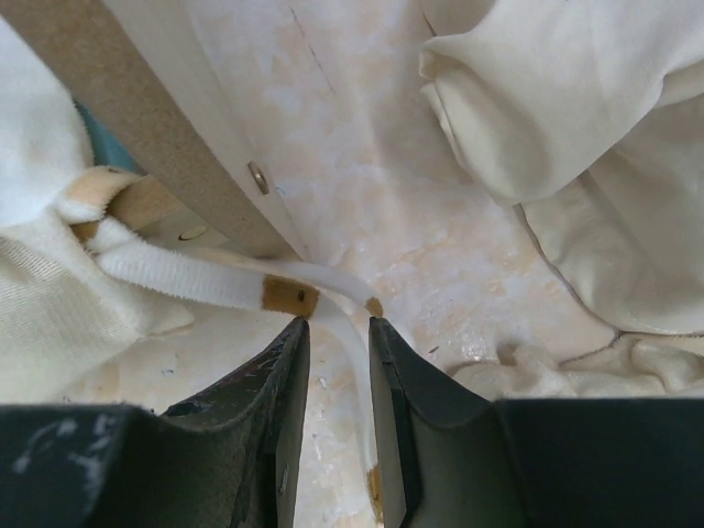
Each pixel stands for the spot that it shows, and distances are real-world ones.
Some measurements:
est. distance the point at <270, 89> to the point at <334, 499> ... 0.230 m
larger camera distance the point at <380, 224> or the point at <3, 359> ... the point at <380, 224>
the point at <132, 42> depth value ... 0.061 m
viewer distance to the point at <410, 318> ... 0.227 m
